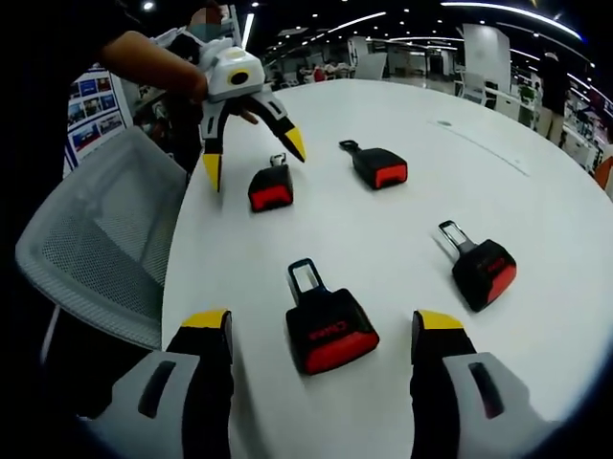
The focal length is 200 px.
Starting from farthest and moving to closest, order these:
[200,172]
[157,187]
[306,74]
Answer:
[306,74] > [200,172] > [157,187]

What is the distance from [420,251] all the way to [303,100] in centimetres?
84.1

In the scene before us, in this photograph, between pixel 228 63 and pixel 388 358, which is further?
pixel 228 63

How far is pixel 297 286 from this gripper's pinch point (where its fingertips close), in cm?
3.9

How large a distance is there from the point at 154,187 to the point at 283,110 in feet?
0.951

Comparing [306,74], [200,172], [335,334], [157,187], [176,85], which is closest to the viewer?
[335,334]

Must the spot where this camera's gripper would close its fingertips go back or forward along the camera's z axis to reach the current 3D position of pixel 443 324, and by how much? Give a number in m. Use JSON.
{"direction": "back", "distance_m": 0.053}

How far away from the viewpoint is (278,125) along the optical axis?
25.0cm

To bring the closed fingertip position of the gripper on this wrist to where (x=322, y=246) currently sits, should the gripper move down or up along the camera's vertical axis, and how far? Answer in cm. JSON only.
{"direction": "up", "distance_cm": 4.1}

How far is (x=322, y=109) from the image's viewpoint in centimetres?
58.6

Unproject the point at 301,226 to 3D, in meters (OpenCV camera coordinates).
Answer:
(-0.013, 0.002, 0.217)

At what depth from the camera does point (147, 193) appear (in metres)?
0.278

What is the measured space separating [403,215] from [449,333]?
0.153 m

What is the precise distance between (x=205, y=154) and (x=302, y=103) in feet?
2.118

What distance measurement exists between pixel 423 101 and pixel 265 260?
78.6 centimetres

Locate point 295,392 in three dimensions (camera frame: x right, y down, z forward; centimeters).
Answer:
(-1.2, 11.5, 10.2)

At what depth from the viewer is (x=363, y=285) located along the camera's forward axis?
6.15 inches

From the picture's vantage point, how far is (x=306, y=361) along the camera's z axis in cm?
10.2

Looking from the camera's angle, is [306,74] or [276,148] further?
[306,74]

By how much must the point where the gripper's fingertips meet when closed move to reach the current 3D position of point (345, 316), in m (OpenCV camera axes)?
(0.016, -0.004, -0.009)

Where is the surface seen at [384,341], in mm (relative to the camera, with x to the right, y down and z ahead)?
(50, 84, 120)

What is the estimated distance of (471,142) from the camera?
0.314 metres

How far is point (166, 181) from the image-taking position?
34.5 centimetres

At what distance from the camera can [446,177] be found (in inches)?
9.37

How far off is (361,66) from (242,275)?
1.948 m

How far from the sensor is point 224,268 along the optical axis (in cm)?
19.2

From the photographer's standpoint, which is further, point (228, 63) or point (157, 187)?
point (157, 187)
